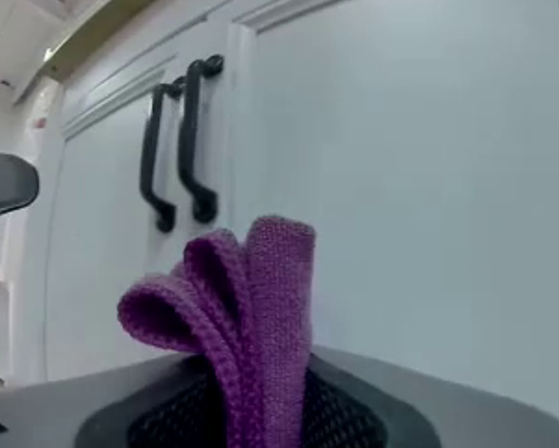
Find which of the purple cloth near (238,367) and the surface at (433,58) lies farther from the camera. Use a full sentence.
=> Between the purple cloth near (238,367) and the surface at (433,58), the greater distance from the camera belongs to the surface at (433,58).
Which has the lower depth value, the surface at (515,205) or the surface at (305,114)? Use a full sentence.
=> Comparing how far the surface at (515,205) and the surface at (305,114) are from the camera, the nearer is the surface at (515,205).
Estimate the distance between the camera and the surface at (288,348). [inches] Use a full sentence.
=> Measured from the camera, the surface at (288,348) is 3.1 inches away.
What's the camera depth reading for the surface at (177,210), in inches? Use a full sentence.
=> The estimated depth of the surface at (177,210) from the camera is 6.9 inches.
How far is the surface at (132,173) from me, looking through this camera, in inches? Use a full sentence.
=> The surface at (132,173) appears at a camera distance of 8.4 inches.
